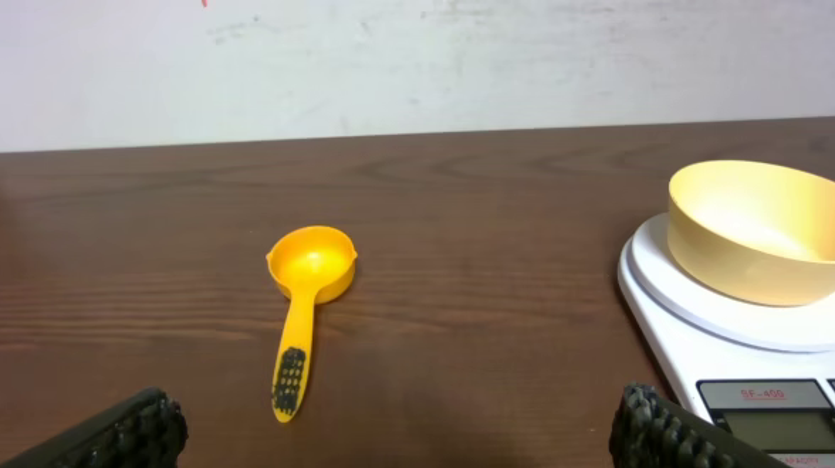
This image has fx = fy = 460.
Query: Estimate depth: the white scale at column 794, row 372. A rough figure will do.
Result: 26 cm
Query: Is the bright yellow scoop inside 10 cm of the manipulator's finger tips? Yes or no?
Result: No
Query: The white scale, left of the hand or right of it?
Result: Right
Query: how far the pale yellow bowl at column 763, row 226 from gripper fingers
A rough figure will do.
Result: 34 cm
